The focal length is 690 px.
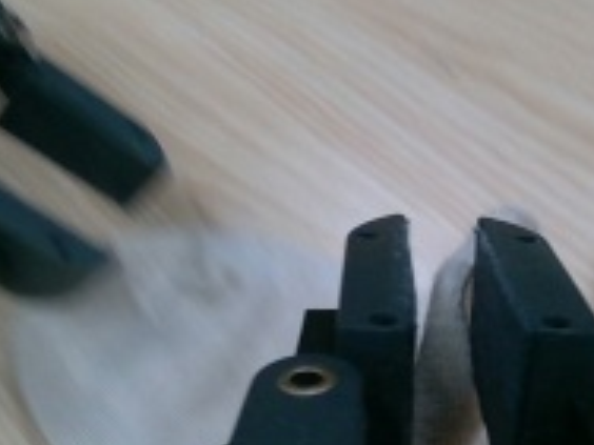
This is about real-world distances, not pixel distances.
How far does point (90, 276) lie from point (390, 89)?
140 millimetres

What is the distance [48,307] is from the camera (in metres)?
0.188

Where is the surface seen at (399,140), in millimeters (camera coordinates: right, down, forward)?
(36, -28, 233)

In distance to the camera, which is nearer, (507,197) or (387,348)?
(387,348)

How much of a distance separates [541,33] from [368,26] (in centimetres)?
7.1

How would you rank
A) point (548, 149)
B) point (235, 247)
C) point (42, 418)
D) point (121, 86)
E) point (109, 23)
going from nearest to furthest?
1. point (42, 418)
2. point (235, 247)
3. point (548, 149)
4. point (121, 86)
5. point (109, 23)

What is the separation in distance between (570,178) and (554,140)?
1.9 centimetres

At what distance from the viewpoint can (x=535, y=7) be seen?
28.5cm

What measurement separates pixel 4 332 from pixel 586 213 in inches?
6.69

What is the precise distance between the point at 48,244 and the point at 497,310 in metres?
0.099

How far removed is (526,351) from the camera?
0.227 ft

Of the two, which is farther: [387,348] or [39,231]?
[39,231]

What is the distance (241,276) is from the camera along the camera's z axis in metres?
0.198

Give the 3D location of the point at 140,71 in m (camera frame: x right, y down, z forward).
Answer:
(-0.057, -0.056, 0.267)

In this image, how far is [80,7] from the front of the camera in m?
0.301

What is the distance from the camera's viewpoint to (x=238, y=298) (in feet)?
0.632

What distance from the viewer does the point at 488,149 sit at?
0.227 meters

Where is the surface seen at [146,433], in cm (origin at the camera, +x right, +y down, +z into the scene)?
(-3.4, 4.9, 16.2)

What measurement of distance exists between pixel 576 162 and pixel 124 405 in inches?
6.20

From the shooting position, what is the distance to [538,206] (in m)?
0.208

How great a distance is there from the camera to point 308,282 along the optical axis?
0.195m

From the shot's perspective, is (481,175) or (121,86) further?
(121,86)

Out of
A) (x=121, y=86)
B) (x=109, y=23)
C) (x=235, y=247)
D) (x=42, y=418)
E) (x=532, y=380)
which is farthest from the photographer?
(x=109, y=23)
